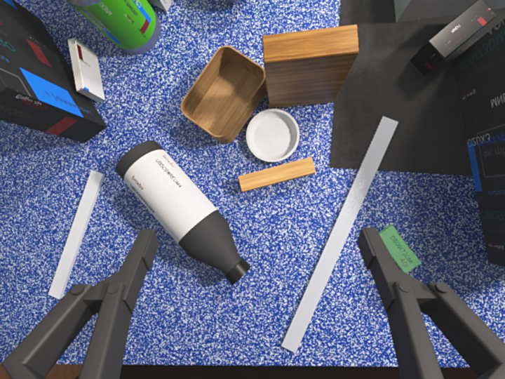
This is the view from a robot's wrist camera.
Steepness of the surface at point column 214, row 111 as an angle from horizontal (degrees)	0
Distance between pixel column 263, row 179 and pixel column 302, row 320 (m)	0.174
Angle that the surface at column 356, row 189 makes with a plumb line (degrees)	90
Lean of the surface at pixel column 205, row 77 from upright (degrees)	1
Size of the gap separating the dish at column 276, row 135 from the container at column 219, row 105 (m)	0.006
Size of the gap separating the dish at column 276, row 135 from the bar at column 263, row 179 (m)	0.006
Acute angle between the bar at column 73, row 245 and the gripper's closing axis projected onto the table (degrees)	70
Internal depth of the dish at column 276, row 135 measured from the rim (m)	0.009
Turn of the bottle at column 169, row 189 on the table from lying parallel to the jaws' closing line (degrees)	48
